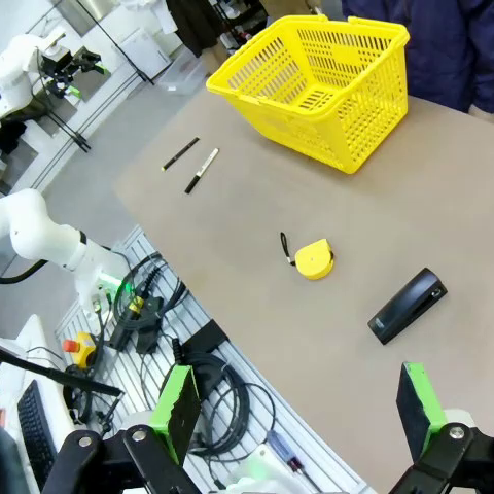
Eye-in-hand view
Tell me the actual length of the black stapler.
approx. 11.0 cm
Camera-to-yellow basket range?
approx. 82.5 cm
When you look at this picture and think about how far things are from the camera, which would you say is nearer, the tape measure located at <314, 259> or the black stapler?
the black stapler
